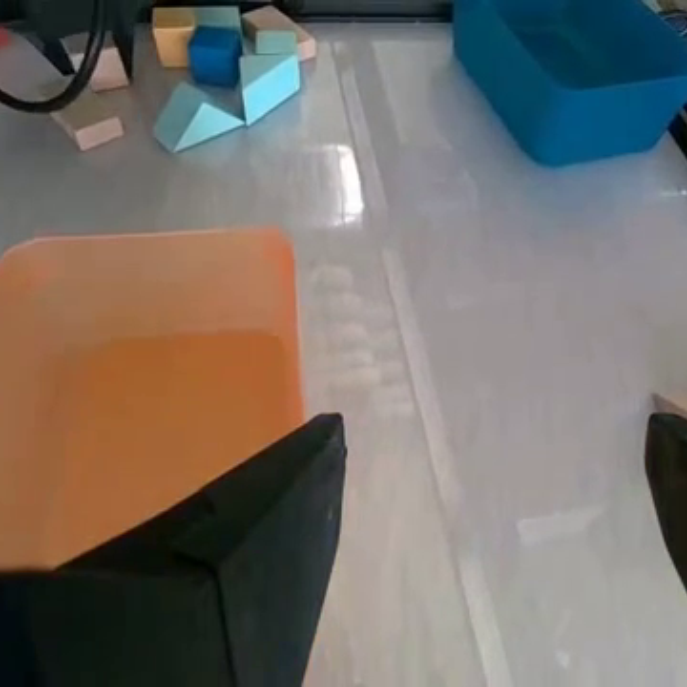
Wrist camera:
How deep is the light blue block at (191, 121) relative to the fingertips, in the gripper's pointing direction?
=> 0.341 m in the pointing direction.
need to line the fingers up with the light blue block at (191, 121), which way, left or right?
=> The light blue block at (191, 121)? left.
